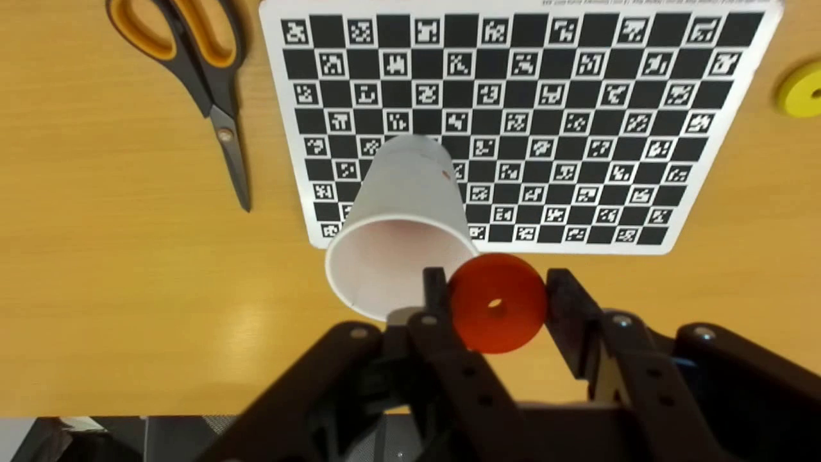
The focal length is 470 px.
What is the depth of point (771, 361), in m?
0.11
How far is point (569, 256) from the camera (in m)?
0.43
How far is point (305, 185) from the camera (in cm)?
35.9
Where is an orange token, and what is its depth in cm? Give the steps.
Pixel: (494, 284)
Endpoints: (492, 253), (505, 352)
Size in pixels = √((505 - 492)² + (352 - 253)²) = 100 px
True size ≈ 3.6 cm
Distance from the camera = focal length × true size / size in pixels = 470 × 3.6 / 100 = 16.9 cm
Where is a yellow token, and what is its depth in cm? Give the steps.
Pixel: (799, 94)
Endpoints: (799, 68), (799, 117)
Size in pixels = 117 - 68 = 49 px
True size ≈ 3.1 cm
Distance from the camera = focal length × true size / size in pixels = 470 × 3.1 / 49 = 29.7 cm
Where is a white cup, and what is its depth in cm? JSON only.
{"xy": [403, 235], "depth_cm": 34.3}
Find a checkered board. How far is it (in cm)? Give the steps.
Pixel: (574, 98)
Endpoints: (285, 127), (728, 127)
Size in pixels = 728 - 285 = 443 px
True size ≈ 29.8 cm
Distance from the camera = focal length × true size / size in pixels = 470 × 29.8 / 443 = 31.6 cm
